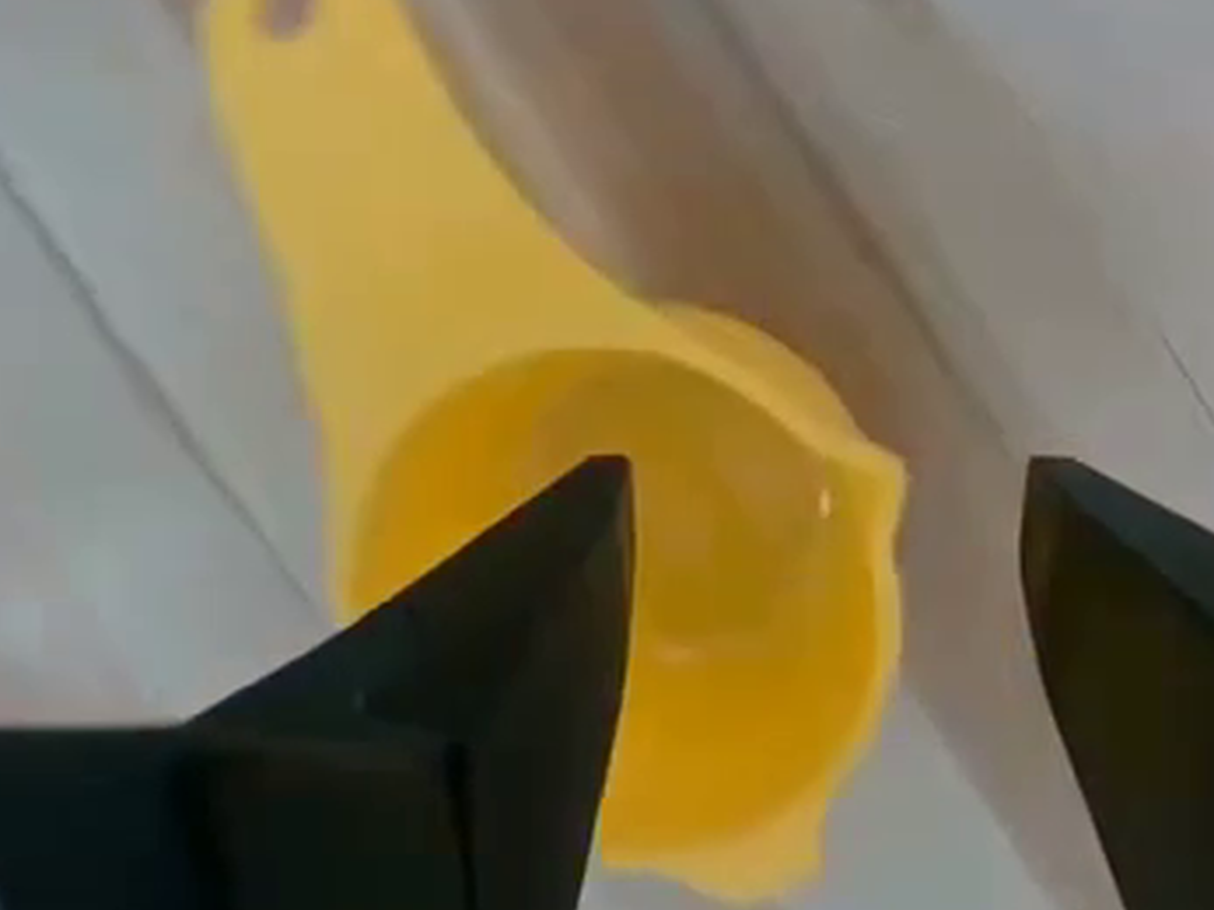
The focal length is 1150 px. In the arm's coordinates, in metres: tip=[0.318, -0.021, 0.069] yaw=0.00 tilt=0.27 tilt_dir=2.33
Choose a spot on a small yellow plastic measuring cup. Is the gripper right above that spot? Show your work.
Small yellow plastic measuring cup: at (491, 365)
Spot straight below the gripper: (890, 358)
Offset right in the image ≈ -0.049 m
Offset up in the image ≈ 0.006 m
Image right, in the arm's axes = (cos(yaw), sin(yaw)) = (cos(0.00), sin(0.00)) = (1.000, 0.000)
Image up, in the arm's axes = (-sin(yaw), cos(yaw)) = (0.000, 1.000)
Move = offset right × image right + offset up × image up = -0.049 × (1.000, 0.000) + 0.006 × (0.000, 1.000) = (-0.049, 0.006) m
Target = tip + move = (0.318, -0.021) + (-0.049, 0.006) = (0.269, -0.015) m
Length of the move = √((-0.049)² + 0.006²) = 0.049 m
Lined up (within 0.02 m)? 0.049 ≥ 0.02, so no
